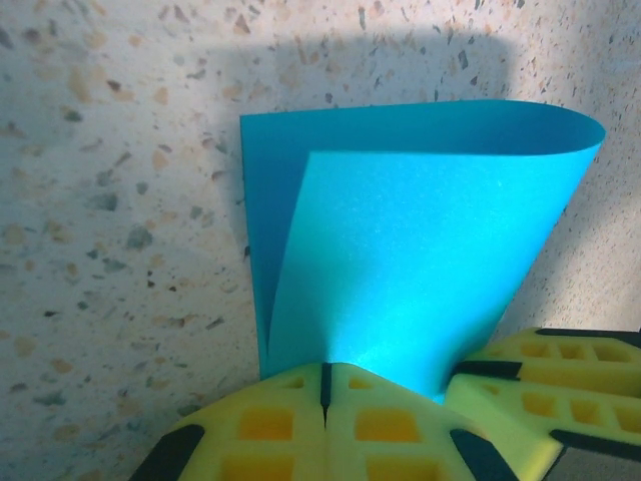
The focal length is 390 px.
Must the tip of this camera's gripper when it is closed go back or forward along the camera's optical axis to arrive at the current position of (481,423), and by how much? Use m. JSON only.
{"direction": "forward", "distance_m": 0.031}

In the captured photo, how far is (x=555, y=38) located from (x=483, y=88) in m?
0.042

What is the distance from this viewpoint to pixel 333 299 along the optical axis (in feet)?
0.280

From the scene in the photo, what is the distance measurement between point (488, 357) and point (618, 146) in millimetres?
141

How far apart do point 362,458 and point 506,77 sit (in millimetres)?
105

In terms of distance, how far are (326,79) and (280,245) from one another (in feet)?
0.102

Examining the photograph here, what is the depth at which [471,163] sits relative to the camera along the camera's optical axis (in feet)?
0.274

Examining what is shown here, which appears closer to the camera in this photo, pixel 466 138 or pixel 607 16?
pixel 466 138

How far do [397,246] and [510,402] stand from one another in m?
0.070

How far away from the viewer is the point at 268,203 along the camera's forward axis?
68mm

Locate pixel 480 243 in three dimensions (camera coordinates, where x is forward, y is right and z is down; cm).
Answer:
(10.0, 4.1, 0.1)

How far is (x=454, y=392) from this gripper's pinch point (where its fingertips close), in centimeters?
6.5

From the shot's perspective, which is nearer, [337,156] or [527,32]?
[337,156]

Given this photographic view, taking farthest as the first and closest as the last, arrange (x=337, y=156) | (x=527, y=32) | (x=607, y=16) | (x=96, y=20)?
(x=607, y=16) → (x=527, y=32) → (x=337, y=156) → (x=96, y=20)

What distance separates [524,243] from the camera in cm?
10.7

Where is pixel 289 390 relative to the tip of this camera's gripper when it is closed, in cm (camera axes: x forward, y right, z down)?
(-1.8, -0.7, -0.5)

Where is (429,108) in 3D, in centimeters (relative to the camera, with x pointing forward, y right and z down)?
(8.7, 2.4, -2.9)

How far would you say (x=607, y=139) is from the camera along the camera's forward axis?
0.605ft

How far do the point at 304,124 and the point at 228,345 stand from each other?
0.140ft

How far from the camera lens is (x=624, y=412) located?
0.109m

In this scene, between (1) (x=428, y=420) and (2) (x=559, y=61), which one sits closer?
(1) (x=428, y=420)

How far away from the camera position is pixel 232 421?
0.217 feet

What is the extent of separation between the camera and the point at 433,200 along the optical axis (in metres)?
0.086

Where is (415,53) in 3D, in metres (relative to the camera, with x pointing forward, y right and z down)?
(0.083, 0.020, -0.040)

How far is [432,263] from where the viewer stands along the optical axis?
98 millimetres

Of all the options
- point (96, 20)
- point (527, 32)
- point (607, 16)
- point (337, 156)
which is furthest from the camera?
point (607, 16)

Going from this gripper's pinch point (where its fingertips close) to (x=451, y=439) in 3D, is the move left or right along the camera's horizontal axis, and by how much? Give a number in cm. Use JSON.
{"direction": "right", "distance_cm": 1.9}
